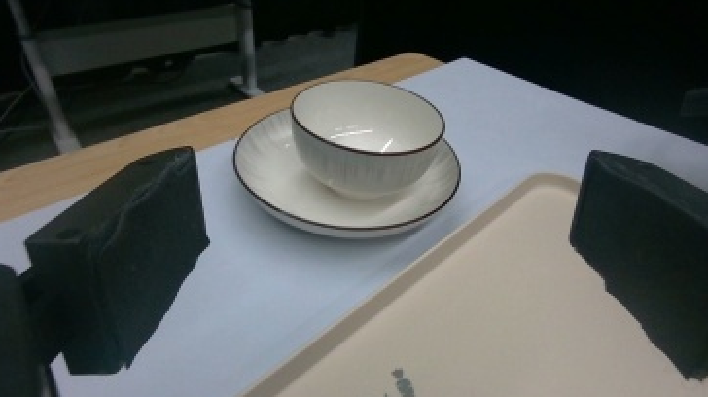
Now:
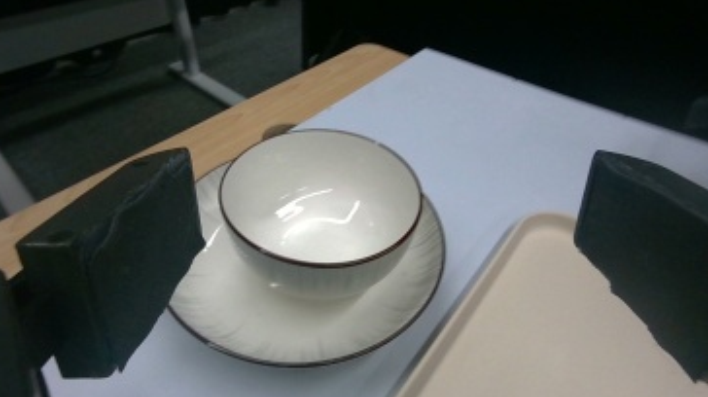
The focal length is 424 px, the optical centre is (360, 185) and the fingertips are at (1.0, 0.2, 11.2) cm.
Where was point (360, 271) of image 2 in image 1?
[391, 164]
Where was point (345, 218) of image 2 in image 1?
[381, 148]
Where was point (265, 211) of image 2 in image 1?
[324, 133]
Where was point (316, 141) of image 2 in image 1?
[364, 87]
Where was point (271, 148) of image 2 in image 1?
[327, 91]
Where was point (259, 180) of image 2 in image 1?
[318, 111]
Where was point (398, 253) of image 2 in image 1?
[422, 162]
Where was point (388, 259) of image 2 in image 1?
[413, 163]
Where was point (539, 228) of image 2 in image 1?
[542, 186]
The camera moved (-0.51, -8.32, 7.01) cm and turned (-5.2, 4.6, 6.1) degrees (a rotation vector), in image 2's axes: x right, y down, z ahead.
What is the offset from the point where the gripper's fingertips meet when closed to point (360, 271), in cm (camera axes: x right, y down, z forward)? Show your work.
In image 1: (391, 164)
Lens distortion: small
With the camera's turn undone = (391, 164) rotated by (5.2, -4.6, -6.1) degrees = (353, 124)
Shift in y = 124 − 271 = -147 px
Pixels from centre = 124 − 185 = -61 px
Depth = (focal length × move down − pixels from centre × move ahead) ÷ shift = (424 × (-8.32) − (-61) × 7.01) ÷ (-147) = (-3527.68 − (-427.61)) ÷ (-147) = -3100.07 ÷ (-147) = 21.1 cm
Right of the camera = (x − centre x) × depth ÷ focal length = (360 − 360) × 21.1 ÷ 424 = 0.0 cm
Down from the camera = (y − centre y) × depth ÷ focal length = (271 − 185) × 21.1 ÷ 424 = 4.3 cm
Offset = (right, down, depth) − fingertips = (0.0, 4.3, 21.1) − (1.0, 0.2, 11.2) = (-1.0, 4.1, 9.9) cm
Between the fingers? no
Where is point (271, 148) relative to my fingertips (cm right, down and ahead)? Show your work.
In image 1: (327, 91)
Lens distortion: small
With the camera's turn undone = (327, 91) rotated by (5.2, -4.6, -6.1) degrees = (279, 55)
Shift in y = 55 − 148 = -93 px
Pixels from centre = 55 − 185 = -130 px
Depth = (focal length × move down − pixels from centre × move ahead) ÷ shift = (424 × (-8.32) − (-130) × 7.01) ÷ (-93) = (-3527.68 − (-911.3)) ÷ (-93) = -2616.38 ÷ (-93) = 28.1 cm
Right of the camera = (x − centre x) × depth ÷ focal length = (271 − 360) × 28.1 ÷ 424 = -5.9 cm
Down from the camera = (y − centre y) × depth ÷ focal length = (148 − 185) × 28.1 ÷ 424 = -2.5 cm
Offset = (right, down, depth) − fingertips = (-5.9, -2.5, 28.1) − (1.0, 0.2, 11.2) = (-6.9, -2.7, 16.9) cm
Between the fingers? no
